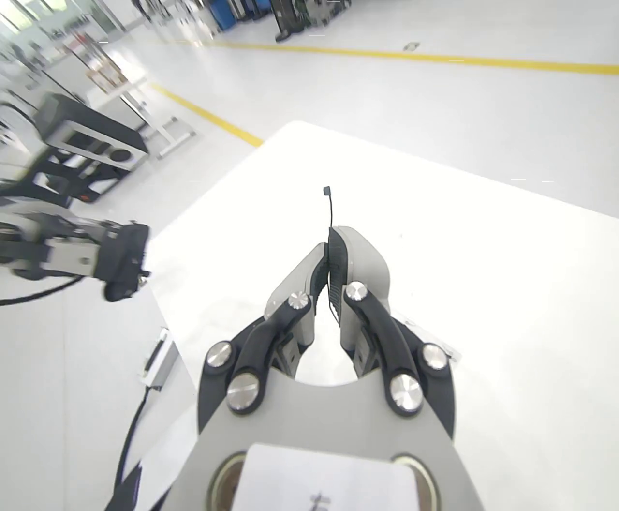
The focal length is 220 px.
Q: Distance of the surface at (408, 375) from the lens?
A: 60 millimetres.
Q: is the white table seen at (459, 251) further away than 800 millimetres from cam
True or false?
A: False.
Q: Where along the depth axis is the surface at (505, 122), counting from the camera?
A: 1313 millimetres.
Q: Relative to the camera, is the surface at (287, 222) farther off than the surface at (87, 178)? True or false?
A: False.
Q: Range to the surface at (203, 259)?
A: 491 millimetres.
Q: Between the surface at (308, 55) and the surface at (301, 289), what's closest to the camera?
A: The surface at (301, 289).
